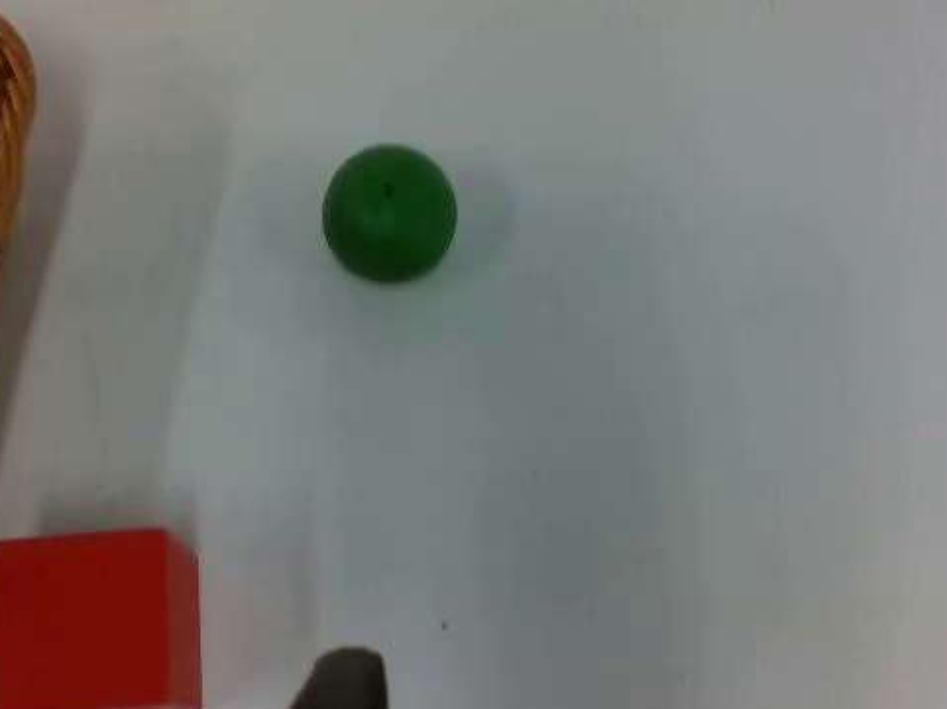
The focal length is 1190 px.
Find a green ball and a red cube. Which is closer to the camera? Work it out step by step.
Green ball: at (389, 213), depth: about 38.0 cm
Red cube: at (89, 623), depth: about 32.5 cm
Depths: 32.5 < 38.0
Closer to the camera: red cube
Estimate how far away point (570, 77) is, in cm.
43.5
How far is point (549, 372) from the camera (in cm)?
40.0
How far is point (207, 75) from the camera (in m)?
0.434
